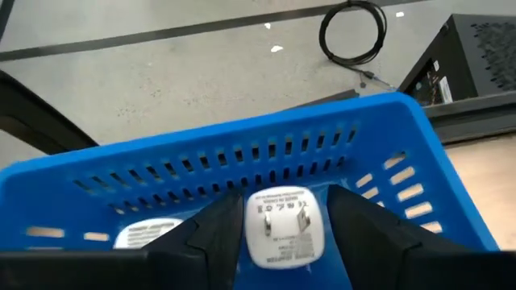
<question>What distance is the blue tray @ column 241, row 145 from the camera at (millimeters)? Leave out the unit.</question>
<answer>101</answer>
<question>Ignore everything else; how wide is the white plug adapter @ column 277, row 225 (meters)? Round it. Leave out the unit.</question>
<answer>0.03</answer>
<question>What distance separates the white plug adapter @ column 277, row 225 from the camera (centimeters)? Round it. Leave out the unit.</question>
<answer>10</answer>
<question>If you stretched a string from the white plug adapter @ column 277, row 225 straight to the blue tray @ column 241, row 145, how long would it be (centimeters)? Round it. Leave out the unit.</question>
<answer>3</answer>
